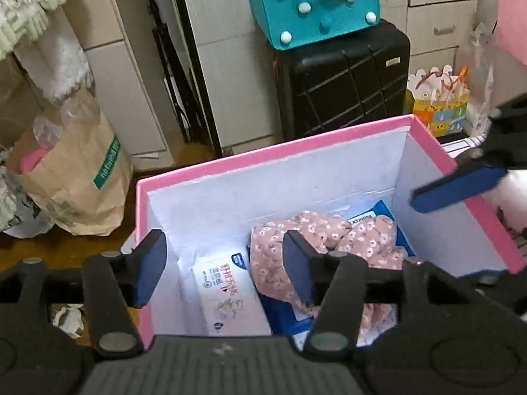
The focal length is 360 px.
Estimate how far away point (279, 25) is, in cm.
74.9
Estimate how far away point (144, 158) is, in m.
1.301
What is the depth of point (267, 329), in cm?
22.9
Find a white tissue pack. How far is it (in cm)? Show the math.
Pixel: (228, 300)
Opposite edges: (200, 305), (255, 290)
Span in the image = √((255 − 200)² + (305 − 290)²) = 57 px
Actual span ≈ 4.2 cm
Distance = focal length × actual span / span in the image = 360 × 4.2 / 57 = 26.5 cm
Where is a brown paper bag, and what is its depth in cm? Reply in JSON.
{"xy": [72, 174], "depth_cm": 85.0}
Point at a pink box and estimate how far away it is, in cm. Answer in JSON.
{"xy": [265, 156], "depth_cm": 23.7}
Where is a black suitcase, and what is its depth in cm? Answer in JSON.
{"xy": [342, 83], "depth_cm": 81.2}
